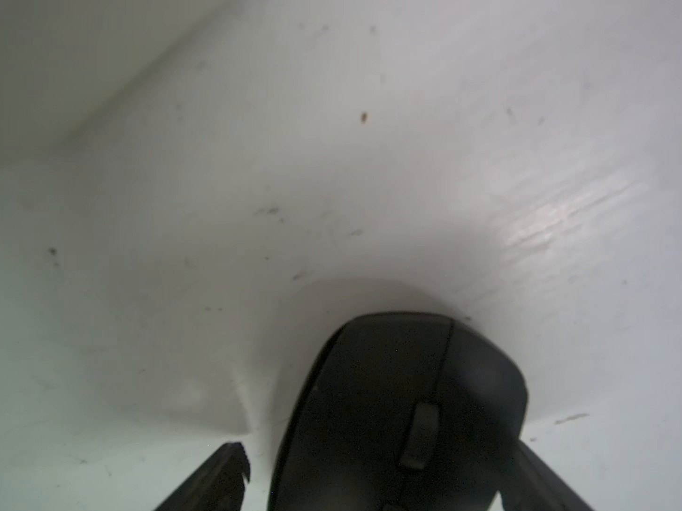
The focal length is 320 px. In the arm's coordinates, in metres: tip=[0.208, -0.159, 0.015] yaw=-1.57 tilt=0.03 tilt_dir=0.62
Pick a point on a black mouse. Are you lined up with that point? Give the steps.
Black mouse: at (384, 487)
Spot straight below the gripper: (375, 455)
Offset right in the picture ≈ 0.003 m
Offset up in the picture ≈ 0.004 m
Picture right, in the arm's axes = (cos(yaw), sin(yaw)) = (cos(-1.57), sin(-1.57)) = (0.001, -1.000)
Picture up, in the arm's axes = (-sin(yaw), cos(yaw)) = (1.000, 0.001)
Move = offset right · picture right + offset up · picture up = 0.003 · (0.001, -1.000) + 0.004 · (1.000, 0.001) = (0.004, -0.003) m
Goal = tip + move = (0.208, -0.159) + (0.004, -0.003) = (0.212, -0.162) m
Distance to move = √(0.004² + (-0.003)²) = 0.005 m
Lined up (within 0.02 m)? 0.005 < 0.02, so yes
